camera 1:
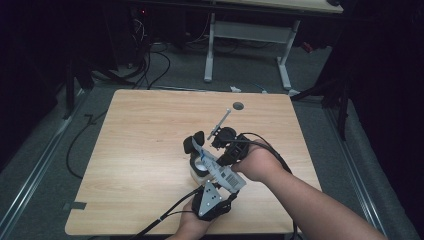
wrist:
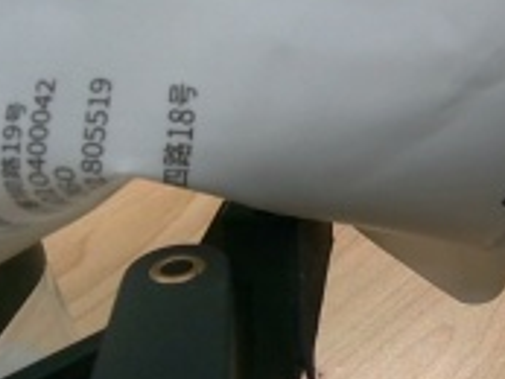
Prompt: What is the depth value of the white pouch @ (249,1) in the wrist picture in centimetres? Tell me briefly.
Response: Approximately 6.3 cm.

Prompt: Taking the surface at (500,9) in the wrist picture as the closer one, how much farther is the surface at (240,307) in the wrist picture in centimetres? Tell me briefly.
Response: Around 2.0 cm, I think.

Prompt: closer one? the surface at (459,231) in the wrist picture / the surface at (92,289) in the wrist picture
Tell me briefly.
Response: The surface at (459,231) in the wrist picture is in front.

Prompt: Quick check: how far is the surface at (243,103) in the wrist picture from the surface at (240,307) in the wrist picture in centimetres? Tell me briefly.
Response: roughly 2.5 cm

